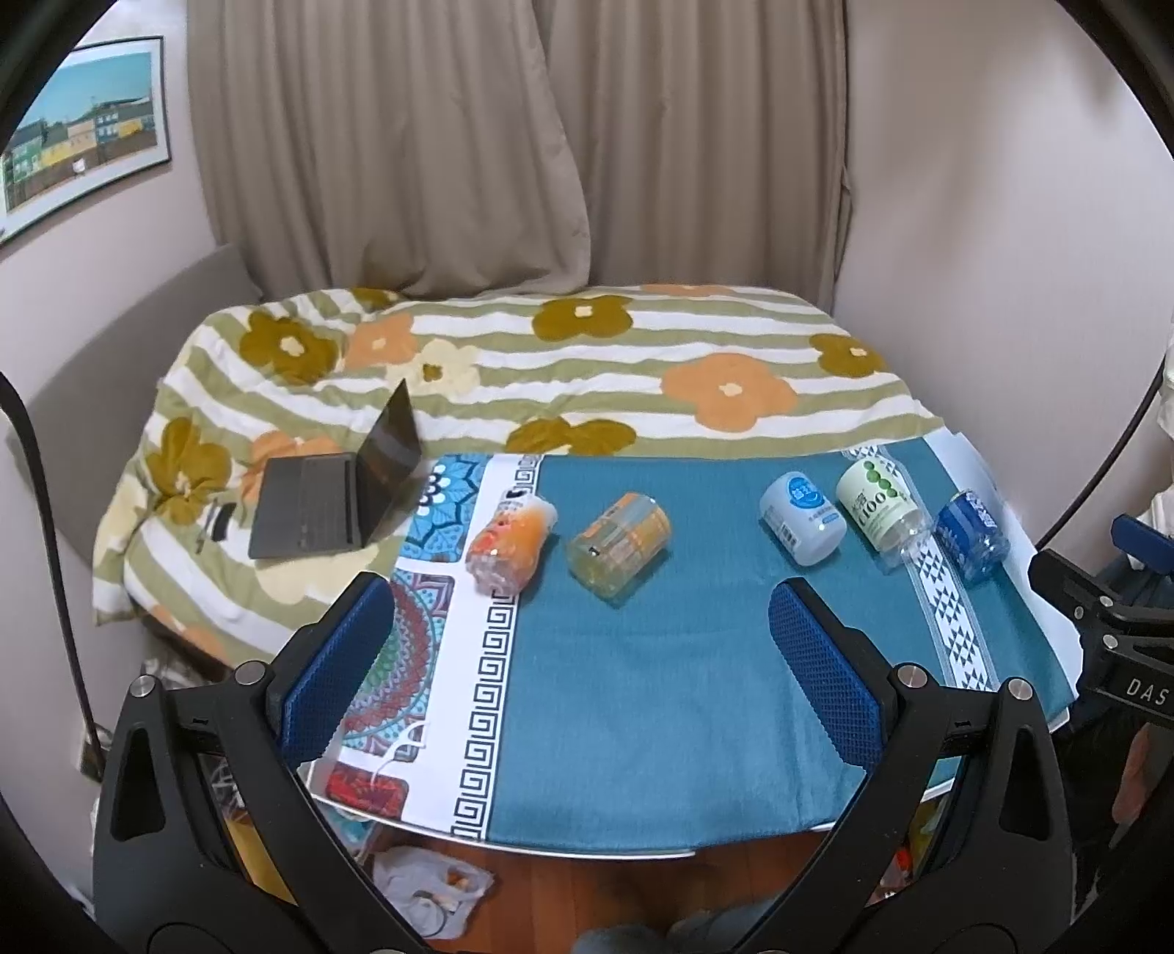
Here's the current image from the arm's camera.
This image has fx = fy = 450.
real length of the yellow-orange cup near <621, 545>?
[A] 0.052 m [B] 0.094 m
B
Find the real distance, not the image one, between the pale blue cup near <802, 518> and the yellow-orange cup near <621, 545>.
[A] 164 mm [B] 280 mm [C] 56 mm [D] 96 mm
A
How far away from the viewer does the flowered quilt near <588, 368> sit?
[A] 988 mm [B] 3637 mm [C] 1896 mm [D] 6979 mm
A
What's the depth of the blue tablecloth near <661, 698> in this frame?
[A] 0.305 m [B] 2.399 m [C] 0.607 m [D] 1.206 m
A
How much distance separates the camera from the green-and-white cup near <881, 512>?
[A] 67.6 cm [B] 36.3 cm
B
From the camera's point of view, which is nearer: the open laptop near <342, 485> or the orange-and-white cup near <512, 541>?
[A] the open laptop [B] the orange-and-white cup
B
